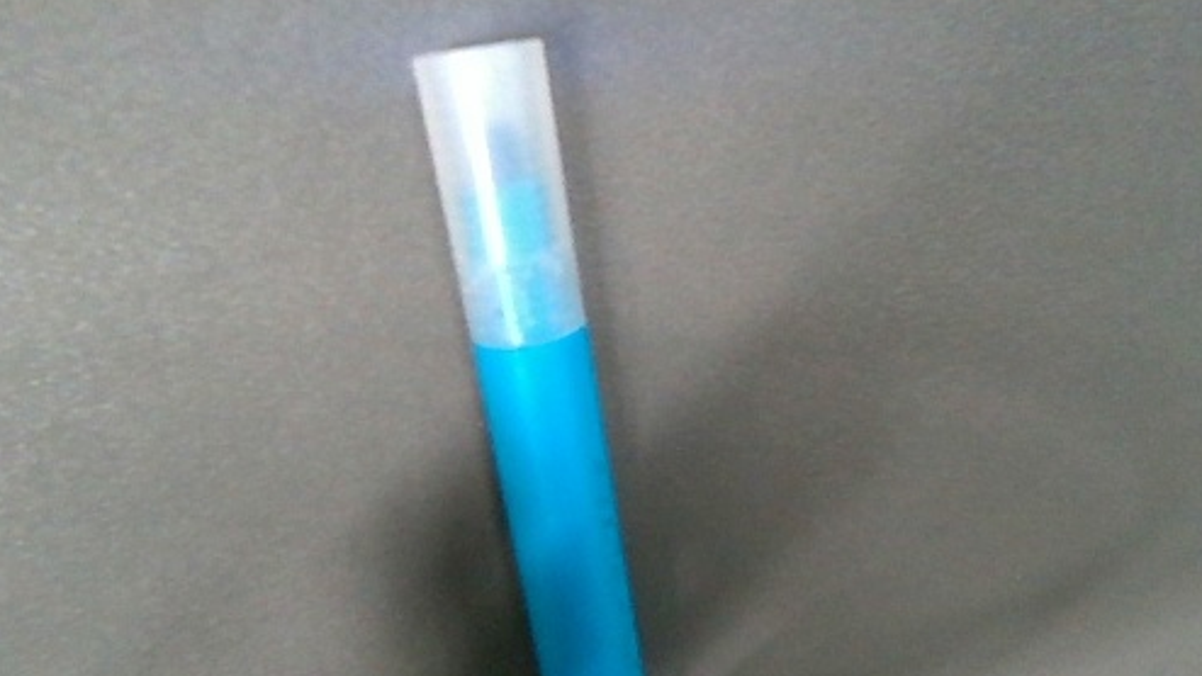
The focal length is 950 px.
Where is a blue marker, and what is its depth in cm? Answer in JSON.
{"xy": [485, 93], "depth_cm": 10.8}
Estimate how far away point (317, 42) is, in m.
0.112
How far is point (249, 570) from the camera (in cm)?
13.9
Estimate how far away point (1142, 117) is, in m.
0.129
